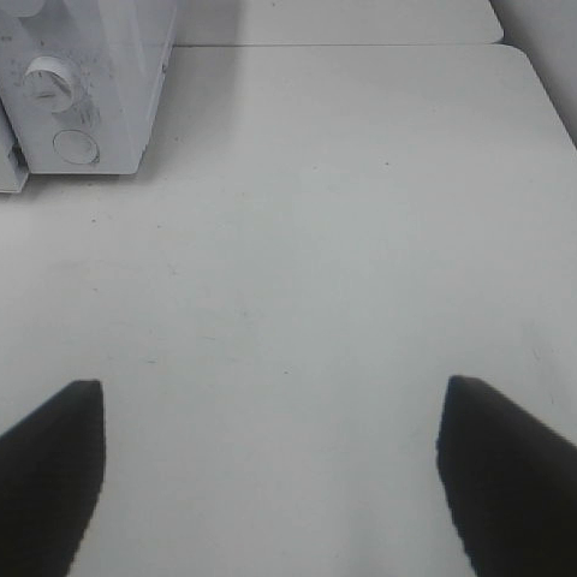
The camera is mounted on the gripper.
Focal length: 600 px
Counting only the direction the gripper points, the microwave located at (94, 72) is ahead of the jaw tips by 37.1 cm.
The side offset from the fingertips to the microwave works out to 12.5 cm to the left.
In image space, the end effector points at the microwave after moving up.
